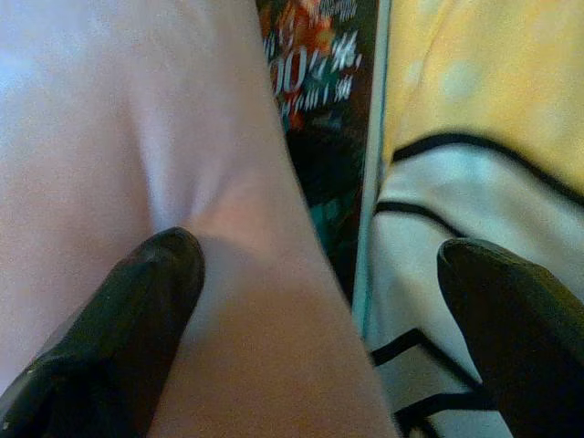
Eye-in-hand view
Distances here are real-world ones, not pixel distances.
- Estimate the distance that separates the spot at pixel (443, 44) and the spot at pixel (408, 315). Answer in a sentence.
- The spot at pixel (443, 44) and the spot at pixel (408, 315) sit about 0.108 metres from each other.
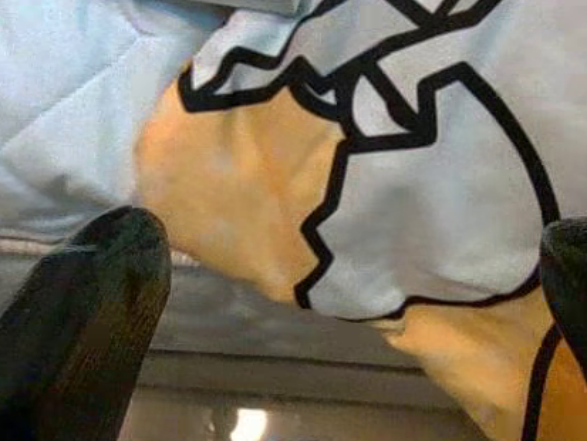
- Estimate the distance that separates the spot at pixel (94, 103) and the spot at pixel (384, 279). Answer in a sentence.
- The spot at pixel (94, 103) and the spot at pixel (384, 279) sit about 0.137 metres from each other.
